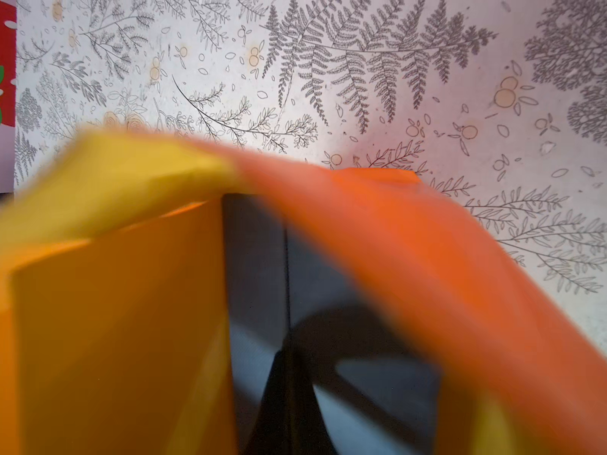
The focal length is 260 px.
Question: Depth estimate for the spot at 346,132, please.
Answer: approx. 7.9 inches

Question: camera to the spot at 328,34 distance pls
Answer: approx. 7.5 inches

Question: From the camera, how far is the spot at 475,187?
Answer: approx. 7.0 inches

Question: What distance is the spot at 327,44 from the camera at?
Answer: approx. 7.6 inches

